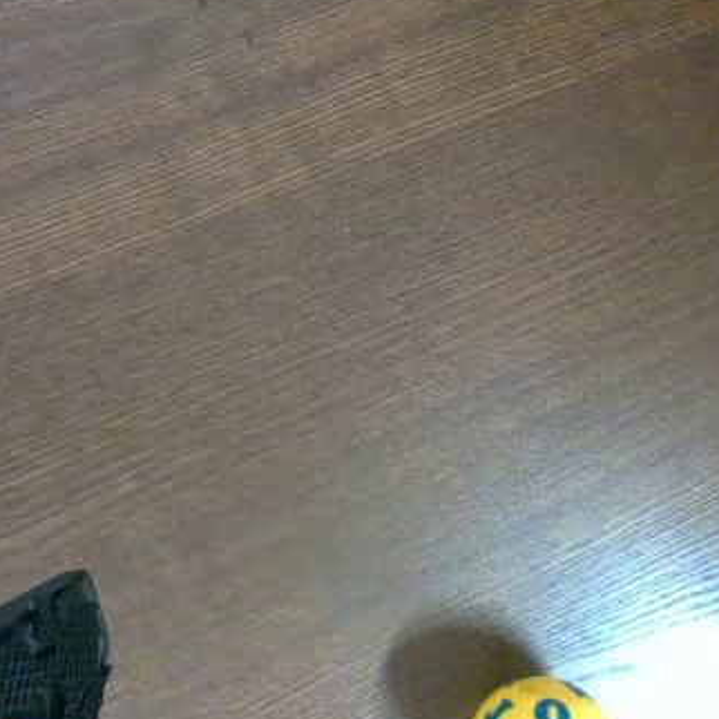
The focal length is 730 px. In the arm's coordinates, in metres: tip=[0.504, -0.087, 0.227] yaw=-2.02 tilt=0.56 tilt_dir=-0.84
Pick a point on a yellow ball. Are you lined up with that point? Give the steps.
Yellow ball: pixel (539, 717)
Going straight down, the gripper lands at: (332, 469)
Offset right in the picture ≈ 0.079 m
Offset up in the picture ≈ -0.094 m
Picture right, in the arm's axes = (cos(yaw), sin(yaw)) = (cos(-2.02), sin(-2.02)) = (-0.434, -0.901)
Picture up, in the arm's axes = (-sin(yaw), cos(yaw)) = (0.901, -0.434)
Move = offset right * picture right + offset up * picture up = 0.079 * (-0.434, -0.901) + (-0.094) * (0.901, -0.434) = (-0.119, -0.030) m
Goal = tip + move = (0.504, -0.087) + (-0.119, -0.030) = (0.385, -0.117) m
Distance to move = sqrt((-0.119)^2 + (-0.030)^2) = 0.123 m
Lined up (within 0.02 m)? 0.123 >= 0.02, so no
